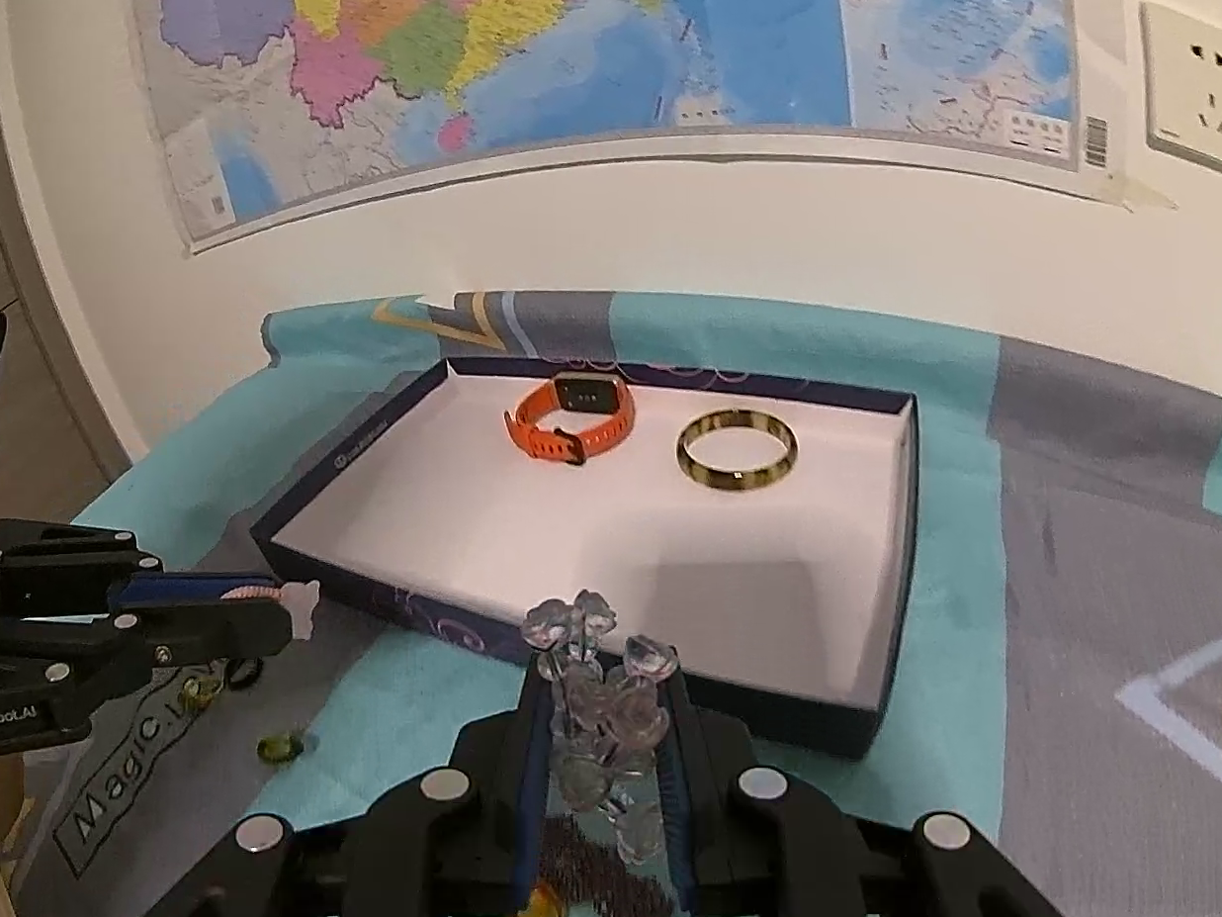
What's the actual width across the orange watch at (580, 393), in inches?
2.8 in
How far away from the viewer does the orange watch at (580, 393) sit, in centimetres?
35.1 cm
